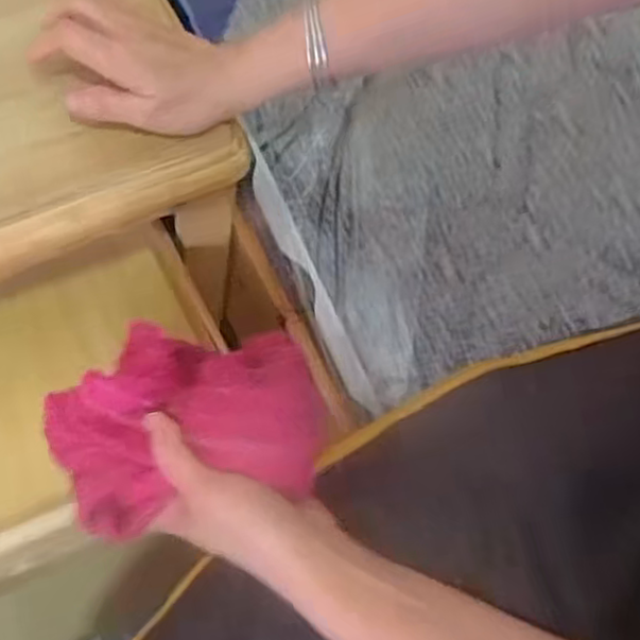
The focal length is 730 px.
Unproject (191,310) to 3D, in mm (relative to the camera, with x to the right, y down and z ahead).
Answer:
(-122, -7, 683)

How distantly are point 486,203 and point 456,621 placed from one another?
342 millimetres

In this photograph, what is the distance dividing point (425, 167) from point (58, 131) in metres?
0.27

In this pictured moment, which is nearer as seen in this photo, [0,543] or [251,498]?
[251,498]

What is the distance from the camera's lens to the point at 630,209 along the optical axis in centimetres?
60.0

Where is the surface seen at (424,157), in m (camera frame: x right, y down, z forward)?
(0.071, -0.116, 0.596)

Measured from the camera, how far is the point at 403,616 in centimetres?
33.3

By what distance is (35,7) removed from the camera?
21.66 inches

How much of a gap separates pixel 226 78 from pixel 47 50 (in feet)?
0.39

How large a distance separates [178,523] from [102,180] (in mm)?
253

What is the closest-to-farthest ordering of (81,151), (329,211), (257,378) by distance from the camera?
(257,378) → (81,151) → (329,211)

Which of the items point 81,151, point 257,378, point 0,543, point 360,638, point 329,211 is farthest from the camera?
point 329,211

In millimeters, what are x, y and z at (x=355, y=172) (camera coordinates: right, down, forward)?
(20, -105, 581)

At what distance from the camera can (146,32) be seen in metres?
0.50

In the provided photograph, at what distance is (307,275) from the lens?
1.818ft

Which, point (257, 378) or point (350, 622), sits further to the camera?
point (257, 378)

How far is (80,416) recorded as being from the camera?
382 millimetres

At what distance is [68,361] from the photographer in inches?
25.03

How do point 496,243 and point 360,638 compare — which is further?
point 496,243

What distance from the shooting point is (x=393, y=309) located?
544 millimetres

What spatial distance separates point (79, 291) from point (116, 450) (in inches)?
11.90

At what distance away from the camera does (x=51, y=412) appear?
389 mm

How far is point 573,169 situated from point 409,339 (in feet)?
0.63
